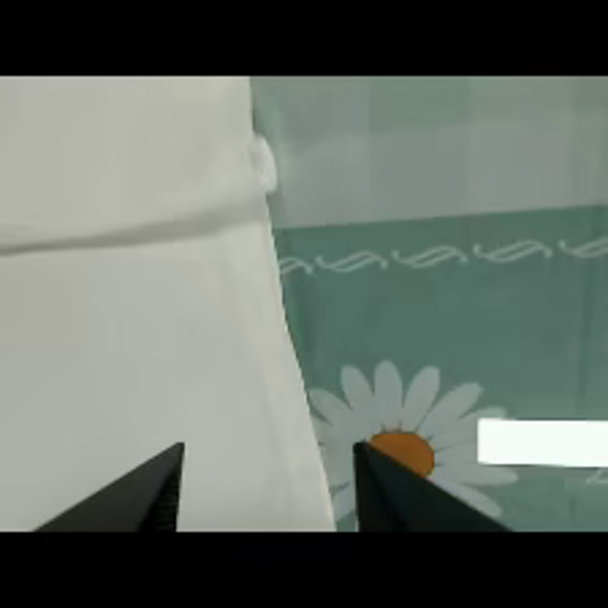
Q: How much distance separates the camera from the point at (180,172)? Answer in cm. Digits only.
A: 29.4
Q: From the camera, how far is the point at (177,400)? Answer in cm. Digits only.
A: 34.6
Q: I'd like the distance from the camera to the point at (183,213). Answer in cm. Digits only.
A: 30.2
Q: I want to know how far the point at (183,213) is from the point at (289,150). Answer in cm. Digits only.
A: 6.0
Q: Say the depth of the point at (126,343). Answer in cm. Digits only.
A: 33.6
